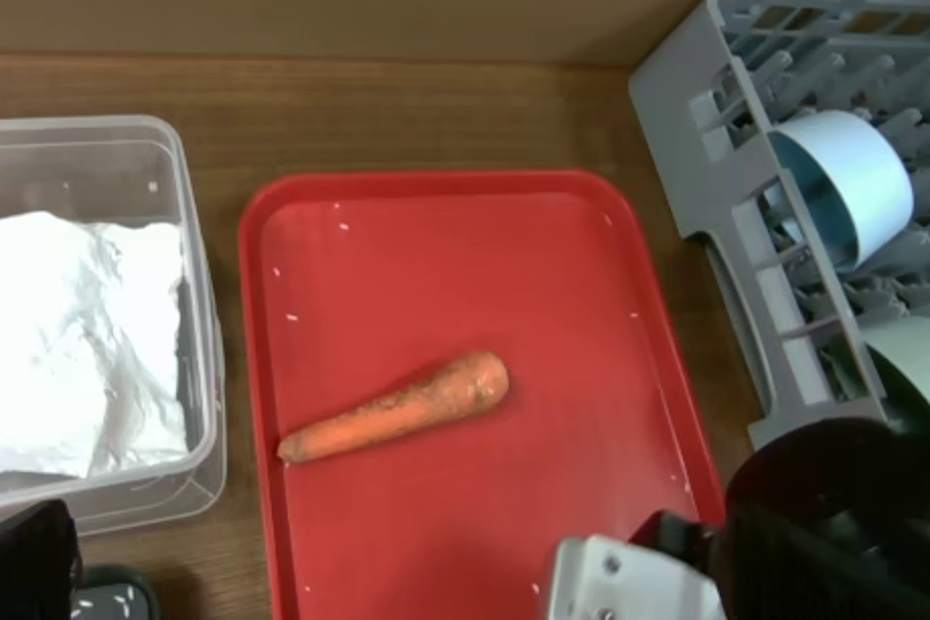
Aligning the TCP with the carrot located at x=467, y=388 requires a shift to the right.
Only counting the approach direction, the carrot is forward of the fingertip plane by 26 centimetres.
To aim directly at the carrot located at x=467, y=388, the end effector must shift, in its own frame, down.
